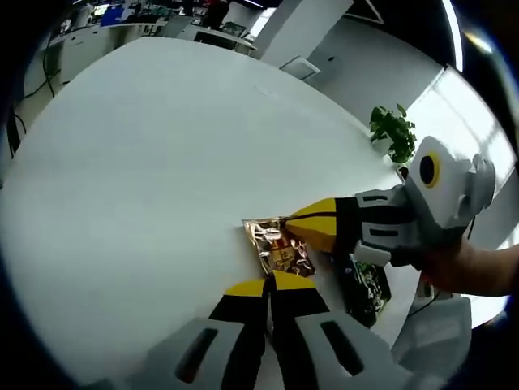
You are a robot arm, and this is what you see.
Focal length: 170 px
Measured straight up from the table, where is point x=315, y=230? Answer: 1.3 inches
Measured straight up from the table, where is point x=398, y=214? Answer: 3.4 inches
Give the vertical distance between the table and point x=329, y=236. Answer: 1.6 inches
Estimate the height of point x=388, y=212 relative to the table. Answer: 3.1 inches
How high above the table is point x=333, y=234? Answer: 1.7 inches
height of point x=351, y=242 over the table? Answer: 2.0 inches
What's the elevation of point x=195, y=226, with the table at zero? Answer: 0.0 inches
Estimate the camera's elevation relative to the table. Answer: 4.8 inches
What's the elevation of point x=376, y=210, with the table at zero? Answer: 2.8 inches
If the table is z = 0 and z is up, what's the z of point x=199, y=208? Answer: 0.0 inches
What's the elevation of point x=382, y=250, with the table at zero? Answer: 2.8 inches
